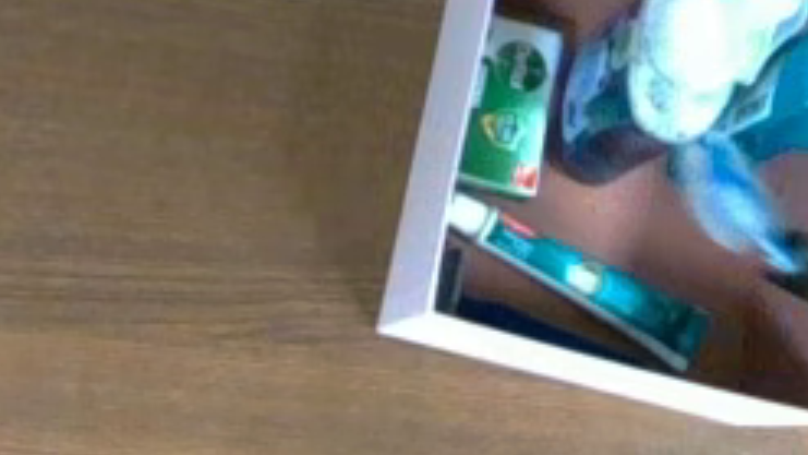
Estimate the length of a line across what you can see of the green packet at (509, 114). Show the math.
True span: about 8.9 cm
Endpoints: (495, 191), (527, 23)
Apparent span = sqrt((527 - 495)^2 + (191 - 23)^2) = 171 px
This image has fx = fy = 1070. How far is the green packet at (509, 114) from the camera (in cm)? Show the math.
Distance = focal length * true span / apparent span = 1070 * 8.9 / 171 = 55.7 cm
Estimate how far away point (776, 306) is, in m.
0.522
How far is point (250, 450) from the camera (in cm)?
50.4
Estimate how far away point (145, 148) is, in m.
0.533
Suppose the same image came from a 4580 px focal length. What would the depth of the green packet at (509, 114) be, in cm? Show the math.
Distance = focal length * true span / apparent span = 4580 * 8.9 / 171 = 238.4 cm
